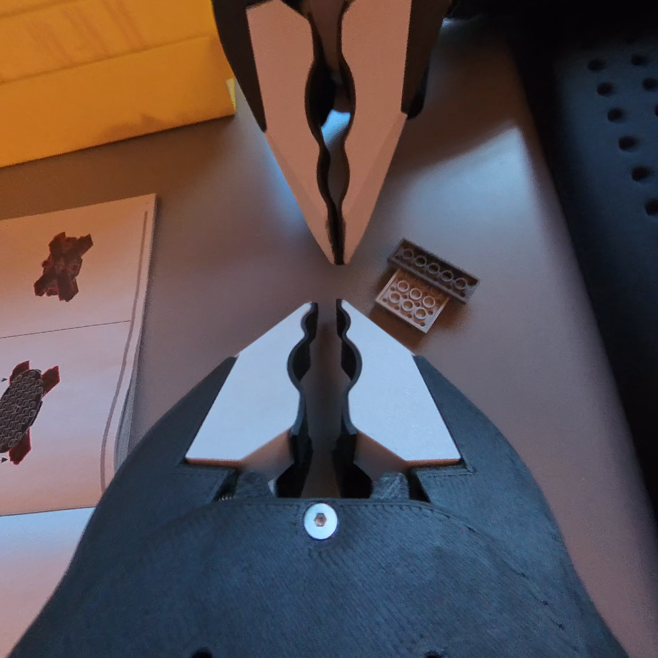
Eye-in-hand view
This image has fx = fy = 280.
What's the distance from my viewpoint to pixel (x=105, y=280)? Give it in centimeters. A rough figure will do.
around 18 cm
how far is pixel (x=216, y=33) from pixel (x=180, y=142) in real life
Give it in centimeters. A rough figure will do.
around 8 cm
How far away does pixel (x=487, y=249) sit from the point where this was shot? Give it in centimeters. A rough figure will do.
around 16 cm
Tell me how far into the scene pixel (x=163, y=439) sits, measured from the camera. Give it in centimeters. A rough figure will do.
around 7 cm
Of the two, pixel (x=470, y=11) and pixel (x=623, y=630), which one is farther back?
pixel (x=470, y=11)
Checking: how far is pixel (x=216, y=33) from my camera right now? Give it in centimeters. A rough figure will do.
around 17 cm
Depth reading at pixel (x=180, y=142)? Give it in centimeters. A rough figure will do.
around 22 cm
